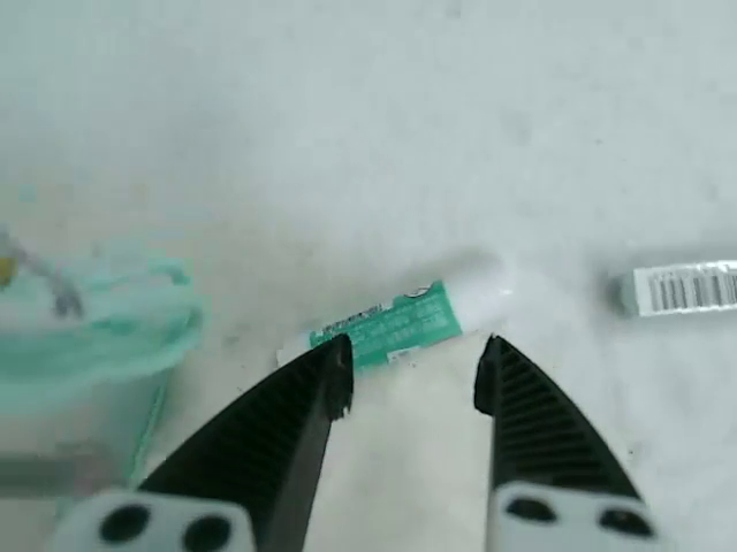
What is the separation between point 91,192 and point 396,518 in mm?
181

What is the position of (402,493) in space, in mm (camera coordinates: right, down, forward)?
(8, 78, 185)

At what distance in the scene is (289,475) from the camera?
9.0 cm

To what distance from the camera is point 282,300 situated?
20.2 cm

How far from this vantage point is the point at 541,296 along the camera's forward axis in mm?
187

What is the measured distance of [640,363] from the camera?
179 millimetres

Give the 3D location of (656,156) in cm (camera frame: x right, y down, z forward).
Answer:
(10.0, -4.3, 18.7)

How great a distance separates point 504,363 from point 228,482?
2.60 inches

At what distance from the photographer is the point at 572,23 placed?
19.8cm

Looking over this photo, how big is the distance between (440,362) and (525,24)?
0.134 meters

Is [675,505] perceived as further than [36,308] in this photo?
No

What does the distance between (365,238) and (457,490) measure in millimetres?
97

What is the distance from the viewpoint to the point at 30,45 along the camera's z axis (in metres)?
0.237

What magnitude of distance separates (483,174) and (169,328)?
13.7 centimetres

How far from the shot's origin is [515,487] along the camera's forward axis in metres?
0.081

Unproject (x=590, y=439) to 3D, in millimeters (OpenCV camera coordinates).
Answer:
(38, 30, 94)

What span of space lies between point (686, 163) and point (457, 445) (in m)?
0.129

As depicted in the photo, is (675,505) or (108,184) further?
(108,184)

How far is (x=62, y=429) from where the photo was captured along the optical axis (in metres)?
0.209

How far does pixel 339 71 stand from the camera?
211 mm
